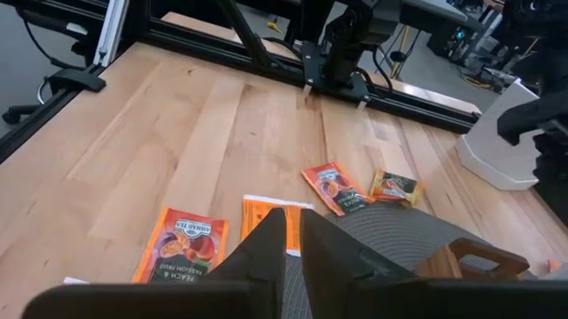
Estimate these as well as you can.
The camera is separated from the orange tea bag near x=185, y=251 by 25.8 centimetres.
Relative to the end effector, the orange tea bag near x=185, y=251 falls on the left.
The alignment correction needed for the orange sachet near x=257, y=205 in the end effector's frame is 2.1 centimetres left and 9.0 centimetres down.
